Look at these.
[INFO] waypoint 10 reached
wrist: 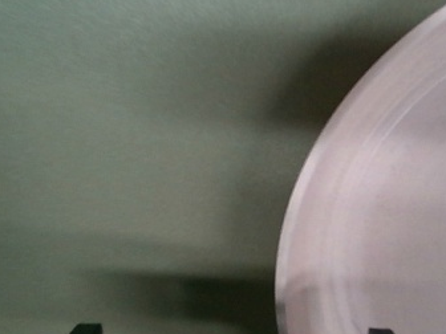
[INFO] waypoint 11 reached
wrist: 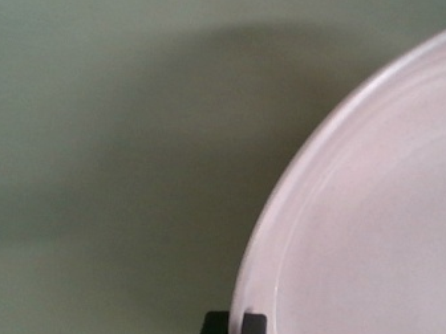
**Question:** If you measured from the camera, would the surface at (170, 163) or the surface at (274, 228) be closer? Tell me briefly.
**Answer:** the surface at (274, 228)

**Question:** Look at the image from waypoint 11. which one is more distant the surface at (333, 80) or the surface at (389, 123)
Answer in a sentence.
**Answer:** The surface at (333, 80) is further.

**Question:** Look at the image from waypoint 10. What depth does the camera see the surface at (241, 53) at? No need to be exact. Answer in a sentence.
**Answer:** That's 159 millimeters.

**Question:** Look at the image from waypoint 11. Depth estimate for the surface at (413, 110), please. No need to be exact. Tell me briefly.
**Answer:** Roughly 150 millimeters.

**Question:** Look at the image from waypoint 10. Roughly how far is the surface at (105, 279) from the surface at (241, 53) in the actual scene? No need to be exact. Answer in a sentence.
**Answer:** The distance is about 93 millimeters.

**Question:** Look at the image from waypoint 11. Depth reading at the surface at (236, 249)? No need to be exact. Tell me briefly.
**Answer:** 313 millimeters from the camera.

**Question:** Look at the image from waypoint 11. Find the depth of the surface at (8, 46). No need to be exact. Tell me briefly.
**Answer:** 260 millimeters, roughly.

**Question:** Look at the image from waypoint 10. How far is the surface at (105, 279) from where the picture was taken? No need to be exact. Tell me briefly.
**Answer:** 187 millimeters.

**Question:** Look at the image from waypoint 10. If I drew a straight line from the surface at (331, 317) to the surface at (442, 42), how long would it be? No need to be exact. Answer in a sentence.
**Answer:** They're about 95 millimeters apart.

